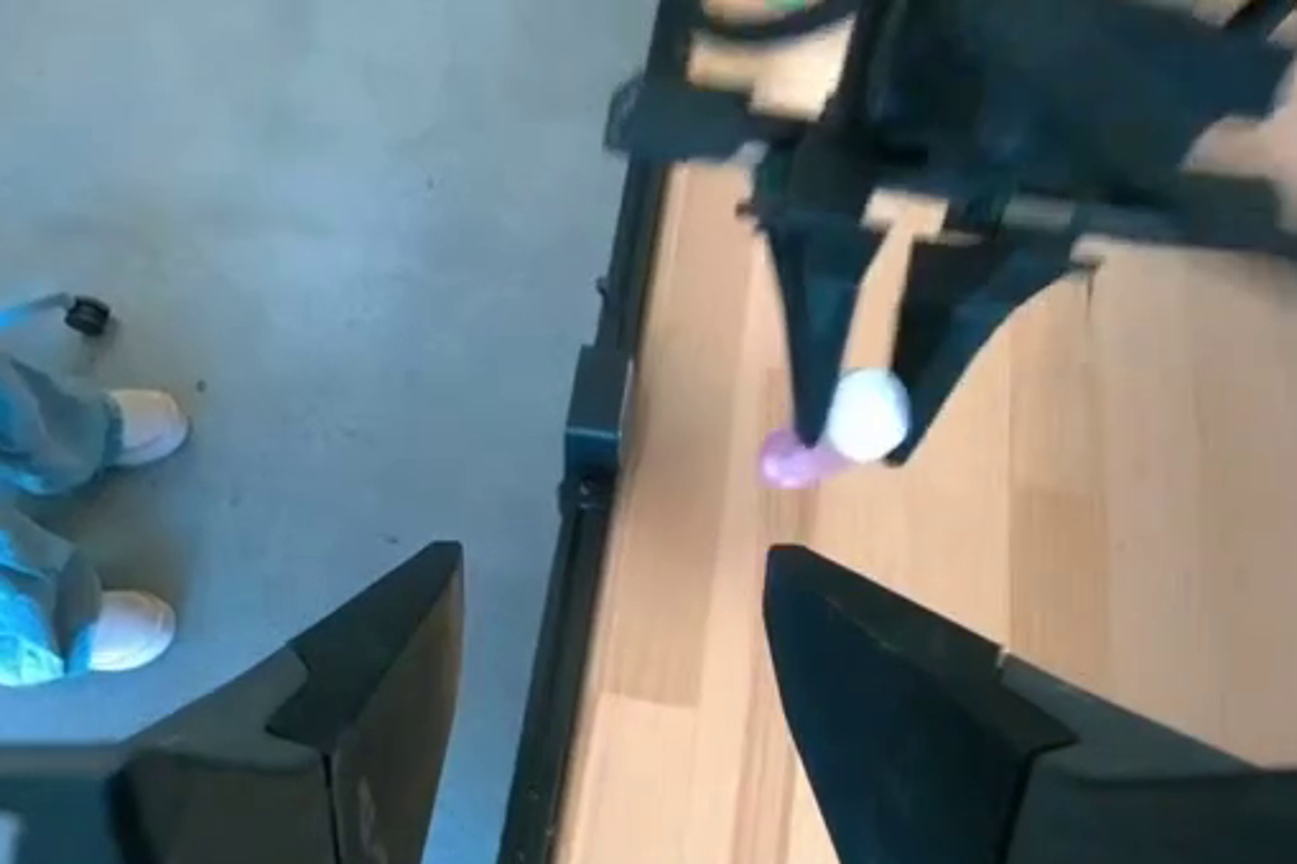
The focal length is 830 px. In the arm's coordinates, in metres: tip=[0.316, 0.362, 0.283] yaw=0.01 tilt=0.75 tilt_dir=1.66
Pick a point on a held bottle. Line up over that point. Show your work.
Held bottle: pixel (844, 419)
Going straight down, the gripper lands at: (609, 741)
Offset right in the picture ≈ 0.073 m
Offset up in the picture ≈ 0.082 m
Picture right, in the arm's axes = (cos(yaw), sin(yaw)) = (cos(0.01), sin(0.01)) = (1.000, 0.010)
Picture up, in the arm's axes = (-sin(yaw), cos(yaw)) = (-0.010, 1.000)
Move = offset right × picture right + offset up × picture up = 0.073 × (1.000, 0.010) + 0.082 × (-0.010, 1.000) = (0.072, 0.083) m
Goal = tip + move = (0.316, 0.362) + (0.072, 0.083) = (0.388, 0.445) m
Length of the move = √(0.072² + 0.083²) = 0.110 m
Already lined up (within 0.02 m)? 0.110 ≥ 0.02, so no
